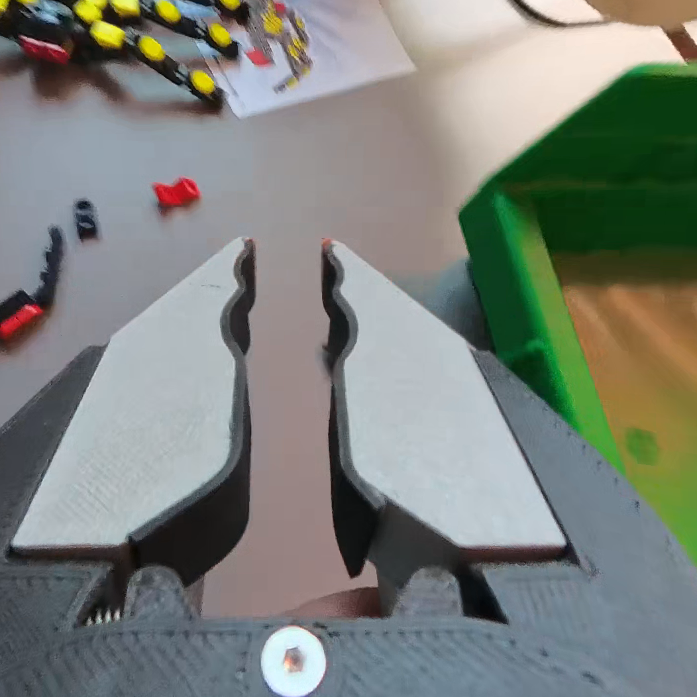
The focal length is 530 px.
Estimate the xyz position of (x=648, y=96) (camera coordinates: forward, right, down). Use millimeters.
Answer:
(165, 89, -77)

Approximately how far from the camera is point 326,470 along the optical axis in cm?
19.7

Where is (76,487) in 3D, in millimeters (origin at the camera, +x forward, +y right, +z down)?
(69, -36, 18)

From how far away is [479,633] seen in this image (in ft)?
0.187

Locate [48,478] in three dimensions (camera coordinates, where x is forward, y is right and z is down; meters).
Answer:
(0.069, -0.041, 0.017)

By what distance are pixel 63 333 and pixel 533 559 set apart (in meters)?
0.166

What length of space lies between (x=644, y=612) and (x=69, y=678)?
5.9 cm

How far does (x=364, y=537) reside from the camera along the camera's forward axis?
0.077 metres

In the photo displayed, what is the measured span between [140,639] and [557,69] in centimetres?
33.8

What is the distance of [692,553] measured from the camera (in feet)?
0.785

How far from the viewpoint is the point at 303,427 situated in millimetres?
199

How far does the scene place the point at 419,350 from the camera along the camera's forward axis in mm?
97

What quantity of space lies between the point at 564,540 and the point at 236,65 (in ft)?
0.771

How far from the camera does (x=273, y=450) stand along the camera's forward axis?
193mm

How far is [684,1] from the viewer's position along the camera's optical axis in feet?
0.736

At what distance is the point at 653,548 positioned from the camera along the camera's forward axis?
0.234 ft
